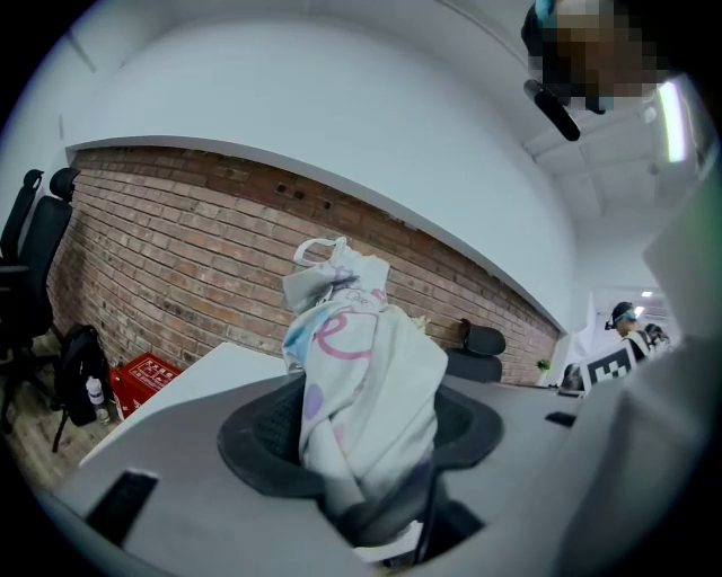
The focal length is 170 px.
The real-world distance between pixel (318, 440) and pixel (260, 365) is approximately 57cm.
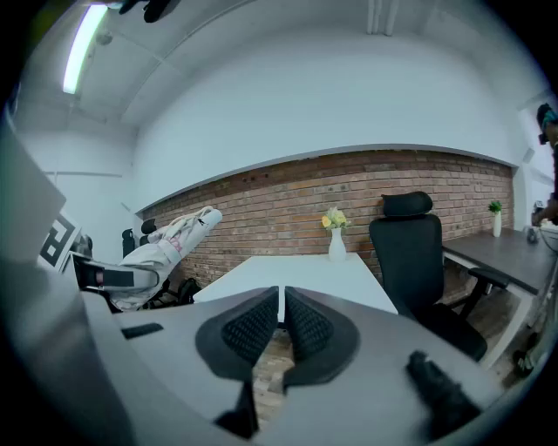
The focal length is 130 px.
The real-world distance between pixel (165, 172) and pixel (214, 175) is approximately 82cm.
